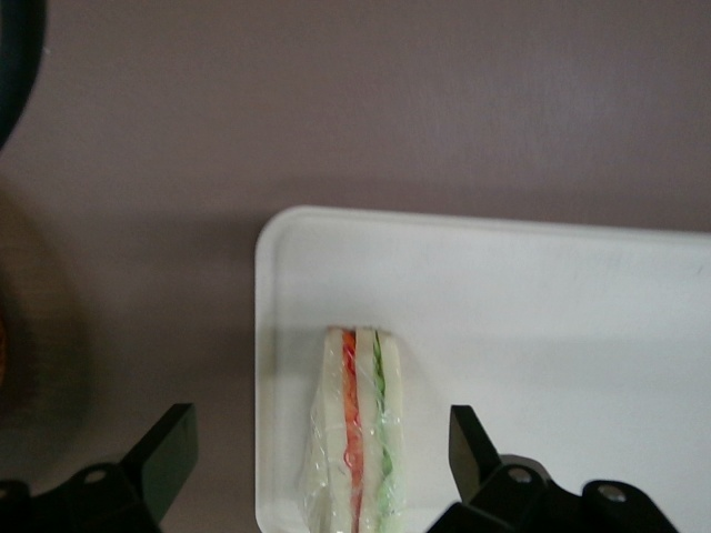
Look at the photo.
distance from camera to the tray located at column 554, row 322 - 11.2 inches
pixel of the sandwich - column 358, row 429
